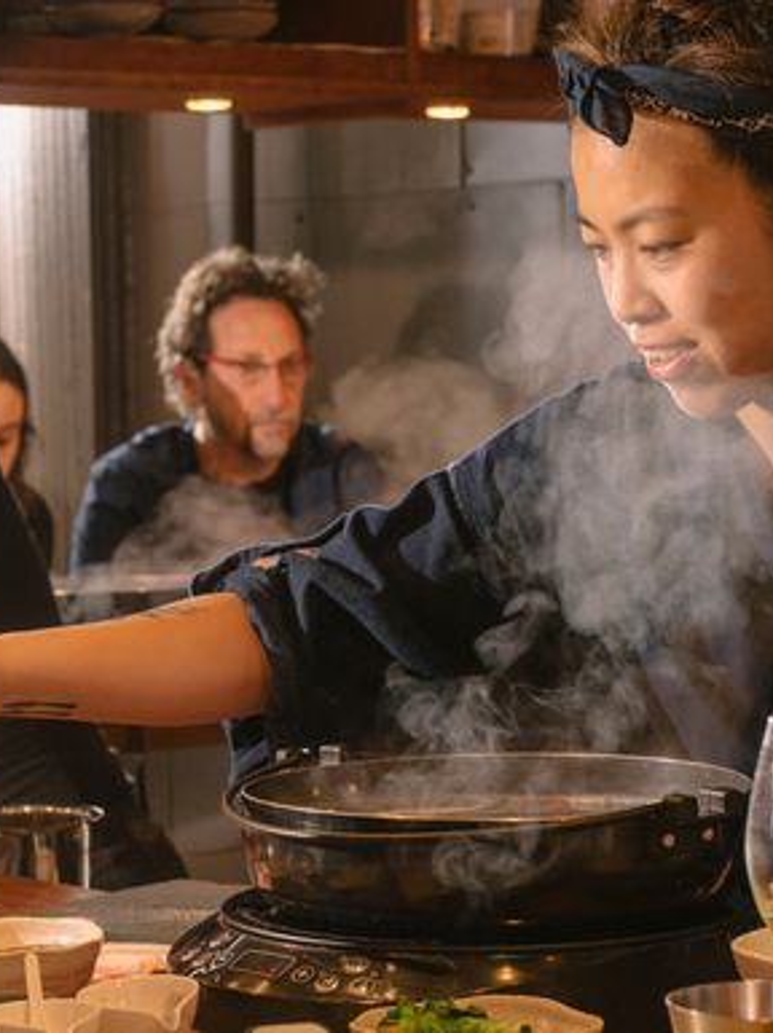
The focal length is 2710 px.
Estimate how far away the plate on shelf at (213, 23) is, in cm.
480.1
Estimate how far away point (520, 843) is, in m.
2.035
